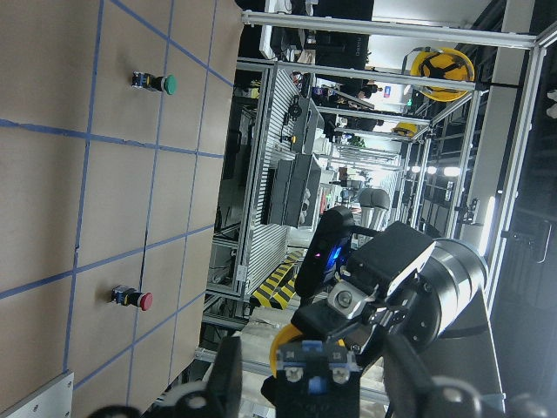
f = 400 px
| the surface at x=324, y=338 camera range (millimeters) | 209 |
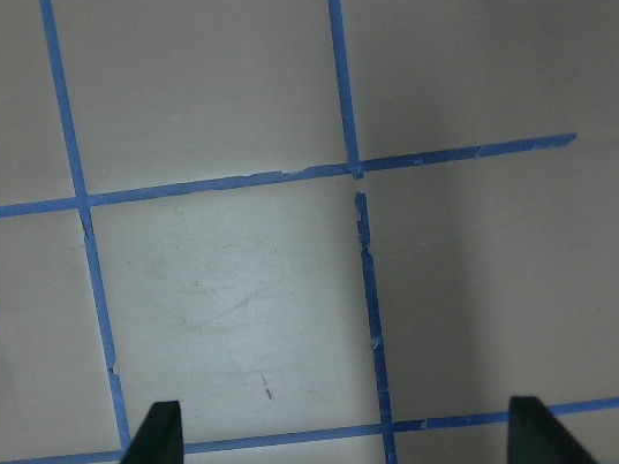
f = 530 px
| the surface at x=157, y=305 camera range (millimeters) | 452 |
